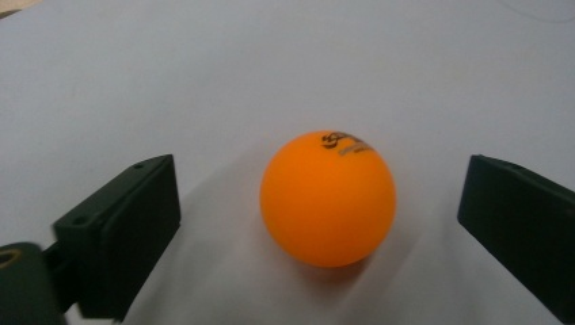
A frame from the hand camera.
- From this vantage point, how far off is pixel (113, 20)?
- 14.5 cm
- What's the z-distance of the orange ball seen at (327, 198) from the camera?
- 7.4 cm
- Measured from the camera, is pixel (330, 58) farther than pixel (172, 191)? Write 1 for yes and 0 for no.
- 1
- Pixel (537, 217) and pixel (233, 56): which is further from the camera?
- Pixel (233, 56)
